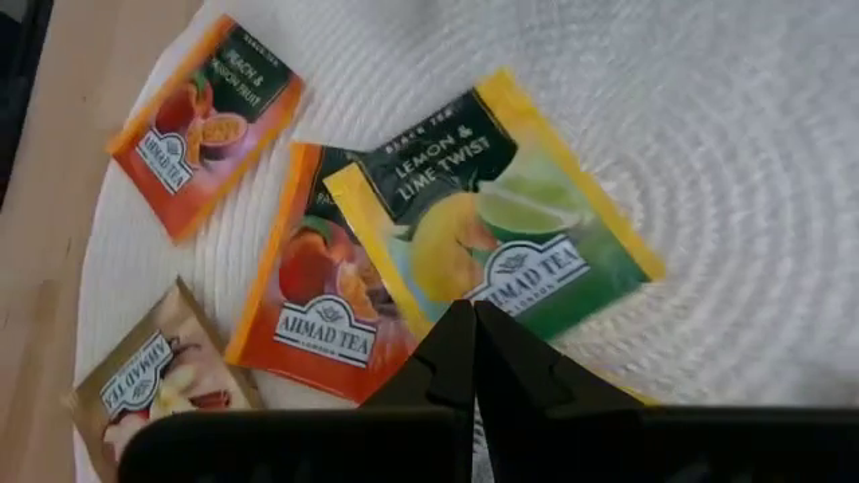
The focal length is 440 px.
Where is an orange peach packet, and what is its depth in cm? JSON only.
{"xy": [185, 148], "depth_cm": 16.4}
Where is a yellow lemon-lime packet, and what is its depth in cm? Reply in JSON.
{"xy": [485, 222], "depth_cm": 12.1}
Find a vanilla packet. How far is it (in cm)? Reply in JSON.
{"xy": [163, 376], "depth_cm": 14.2}
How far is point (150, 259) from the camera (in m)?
0.16
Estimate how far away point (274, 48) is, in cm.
16.8
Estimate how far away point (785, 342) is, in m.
0.10
